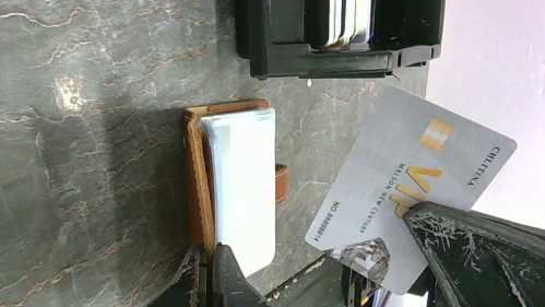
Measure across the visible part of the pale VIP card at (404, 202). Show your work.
Real size ≈ 8.2 cm
Edge pixels: (366, 275), (452, 113)
Apparent size = sqrt((452 - 366)^2 + (275 - 113)^2) = 183 px
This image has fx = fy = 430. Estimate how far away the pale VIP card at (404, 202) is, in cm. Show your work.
Depth = focal length * real size / apparent size = 430 * 8.2 / 183 = 19.3 cm
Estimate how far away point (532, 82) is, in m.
0.63
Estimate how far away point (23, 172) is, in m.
0.14
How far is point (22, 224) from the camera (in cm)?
14.6
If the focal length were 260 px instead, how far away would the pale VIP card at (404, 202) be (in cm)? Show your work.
Depth = focal length * real size / apparent size = 260 * 8.2 / 183 = 11.7 cm
